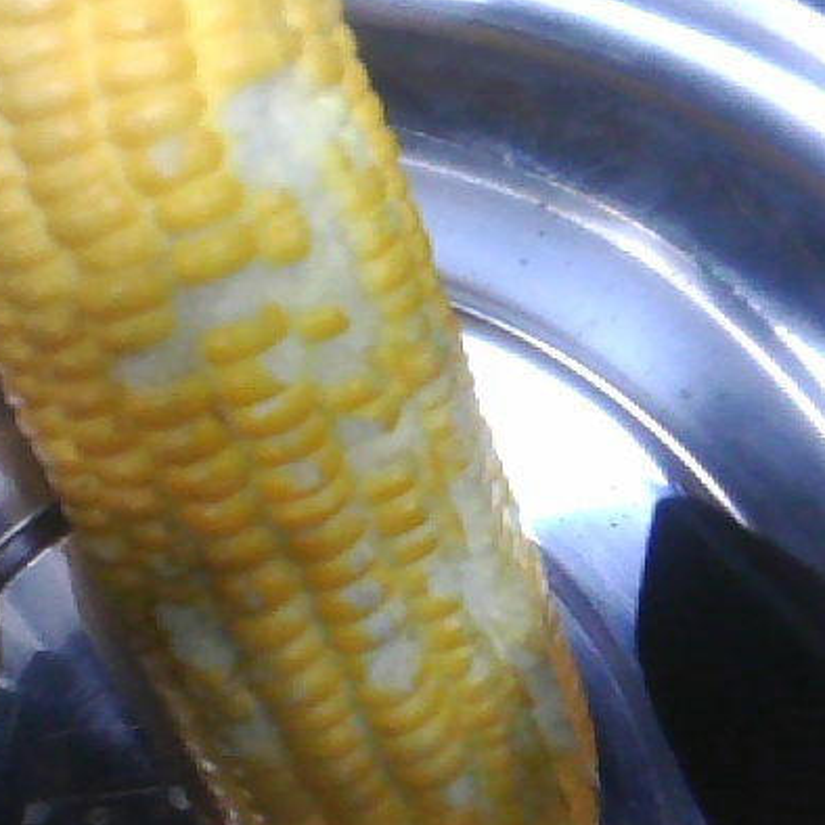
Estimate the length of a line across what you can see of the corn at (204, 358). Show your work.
Real size ≈ 4.2 cm
Opposite edges: (25, 431), (432, 266)
Apparent size = √((432 - 25)² + (431 - 266)²) = 439 px
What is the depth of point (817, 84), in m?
0.13
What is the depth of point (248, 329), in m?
0.09
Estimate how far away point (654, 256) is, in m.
0.15
